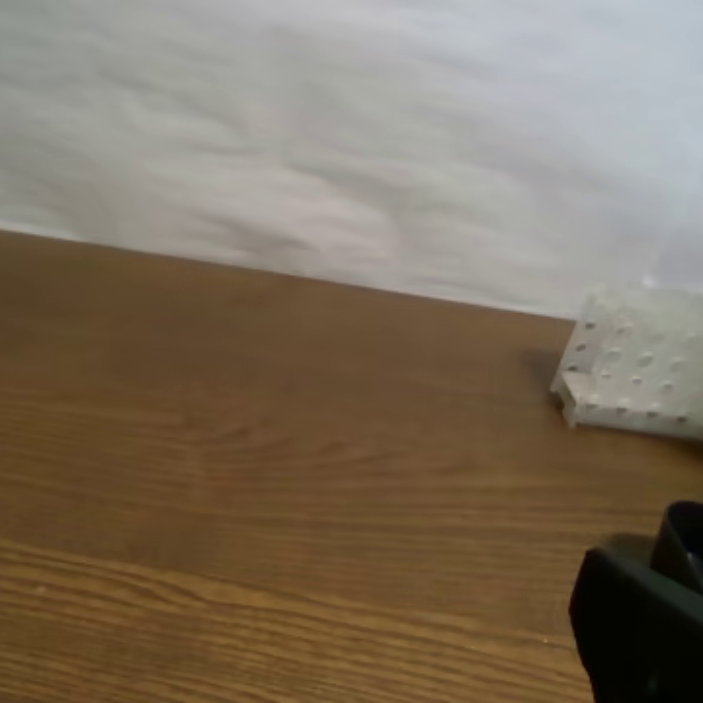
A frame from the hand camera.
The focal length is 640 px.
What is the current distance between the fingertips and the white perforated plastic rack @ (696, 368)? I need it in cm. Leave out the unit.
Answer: 44.8
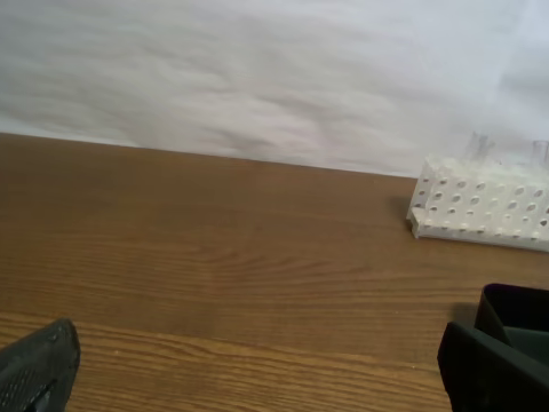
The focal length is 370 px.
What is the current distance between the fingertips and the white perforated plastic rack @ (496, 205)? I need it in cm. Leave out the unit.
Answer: 44.2
